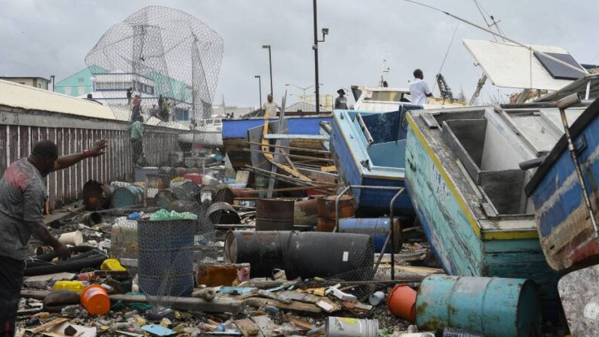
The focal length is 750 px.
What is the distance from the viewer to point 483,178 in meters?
6.77

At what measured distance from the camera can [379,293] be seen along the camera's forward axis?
23.4ft

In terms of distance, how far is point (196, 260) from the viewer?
27.0ft

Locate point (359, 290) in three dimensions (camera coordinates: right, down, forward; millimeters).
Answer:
(598, 1222, 7439)

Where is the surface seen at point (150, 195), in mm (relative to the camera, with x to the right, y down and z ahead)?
(-2502, 459, 12551)

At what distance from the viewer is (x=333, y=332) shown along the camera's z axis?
215 inches

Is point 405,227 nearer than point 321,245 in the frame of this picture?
No

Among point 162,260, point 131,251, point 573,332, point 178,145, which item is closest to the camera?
point 573,332

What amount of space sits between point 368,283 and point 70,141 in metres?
11.5

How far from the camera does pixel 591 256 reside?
479 centimetres

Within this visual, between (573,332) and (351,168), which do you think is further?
(351,168)

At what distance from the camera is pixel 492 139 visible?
8.14m

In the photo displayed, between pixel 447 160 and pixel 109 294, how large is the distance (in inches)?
135

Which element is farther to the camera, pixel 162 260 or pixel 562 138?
pixel 162 260

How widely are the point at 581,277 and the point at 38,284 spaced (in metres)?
5.59

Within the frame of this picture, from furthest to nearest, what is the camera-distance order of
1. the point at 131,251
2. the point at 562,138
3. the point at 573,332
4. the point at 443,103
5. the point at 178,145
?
1. the point at 443,103
2. the point at 178,145
3. the point at 131,251
4. the point at 562,138
5. the point at 573,332

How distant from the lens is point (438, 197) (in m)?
7.19

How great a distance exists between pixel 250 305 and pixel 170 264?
32.8 inches

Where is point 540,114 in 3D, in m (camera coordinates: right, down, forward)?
(2.58, -0.57, 8.02)

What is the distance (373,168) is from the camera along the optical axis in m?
11.2

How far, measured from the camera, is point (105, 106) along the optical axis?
76.5 ft

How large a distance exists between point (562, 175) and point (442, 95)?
17.2 m

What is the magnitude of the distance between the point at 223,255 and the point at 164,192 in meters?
3.69
